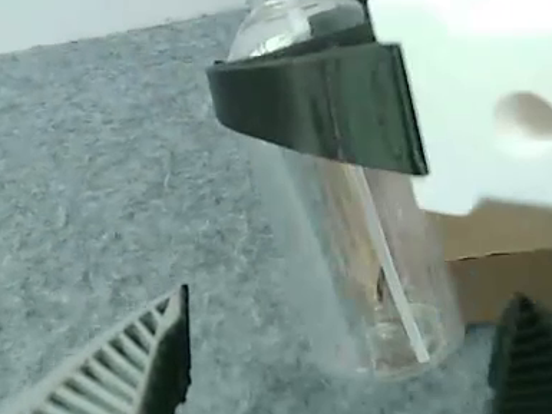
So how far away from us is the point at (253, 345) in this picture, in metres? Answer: 0.302 metres
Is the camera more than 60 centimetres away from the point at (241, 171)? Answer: no
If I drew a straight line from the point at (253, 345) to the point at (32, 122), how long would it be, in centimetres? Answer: 25.1 centimetres
